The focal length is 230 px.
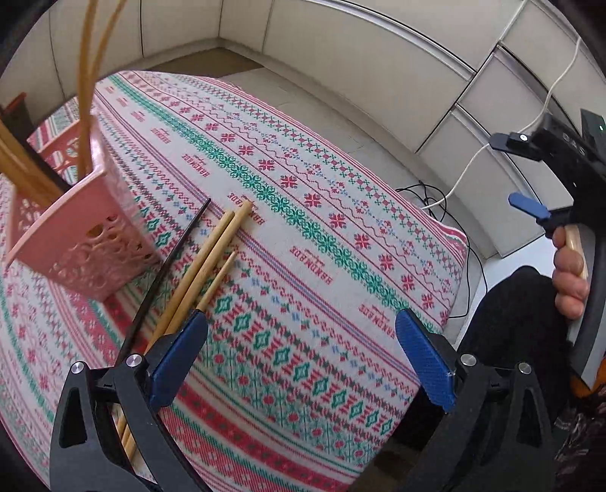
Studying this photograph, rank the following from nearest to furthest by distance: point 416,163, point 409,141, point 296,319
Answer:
point 296,319, point 409,141, point 416,163

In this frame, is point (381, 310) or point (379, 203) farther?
point (379, 203)

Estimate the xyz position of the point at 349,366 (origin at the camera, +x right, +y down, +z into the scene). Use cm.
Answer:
(3.5, 9.0, 15.8)

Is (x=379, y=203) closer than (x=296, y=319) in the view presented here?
No

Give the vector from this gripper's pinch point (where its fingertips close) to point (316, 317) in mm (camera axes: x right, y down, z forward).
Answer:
(10, 17, 39)

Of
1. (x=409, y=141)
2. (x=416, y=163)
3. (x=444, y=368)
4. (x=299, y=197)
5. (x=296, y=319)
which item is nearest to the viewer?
(x=444, y=368)

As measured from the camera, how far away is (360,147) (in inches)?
26.90

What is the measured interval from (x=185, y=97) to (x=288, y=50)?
667 millimetres

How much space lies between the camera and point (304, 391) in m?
0.14

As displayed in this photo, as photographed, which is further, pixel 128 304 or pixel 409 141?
pixel 409 141

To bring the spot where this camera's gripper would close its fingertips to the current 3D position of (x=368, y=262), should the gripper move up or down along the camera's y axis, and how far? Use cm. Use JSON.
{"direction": "up", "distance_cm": 2.2}

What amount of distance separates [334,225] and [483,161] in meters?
0.54

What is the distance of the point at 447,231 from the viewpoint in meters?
0.26

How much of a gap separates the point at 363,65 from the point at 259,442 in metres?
0.81

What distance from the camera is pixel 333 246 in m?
0.20

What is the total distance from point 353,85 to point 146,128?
63.6 centimetres

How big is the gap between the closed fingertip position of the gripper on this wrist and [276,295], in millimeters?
44

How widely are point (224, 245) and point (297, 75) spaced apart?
871mm

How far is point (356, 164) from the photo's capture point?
247 mm

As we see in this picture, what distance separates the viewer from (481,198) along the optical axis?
506mm

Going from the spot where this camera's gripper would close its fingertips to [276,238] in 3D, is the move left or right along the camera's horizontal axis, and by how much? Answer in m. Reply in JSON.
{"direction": "left", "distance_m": 0.021}

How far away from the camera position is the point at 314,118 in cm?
69.7

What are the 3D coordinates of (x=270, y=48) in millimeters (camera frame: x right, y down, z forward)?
(-128, -799, 677)

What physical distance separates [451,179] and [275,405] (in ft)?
2.26

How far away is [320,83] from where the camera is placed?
2.191 feet

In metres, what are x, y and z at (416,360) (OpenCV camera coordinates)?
(0.049, 0.049, 0.085)

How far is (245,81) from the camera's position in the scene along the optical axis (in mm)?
726
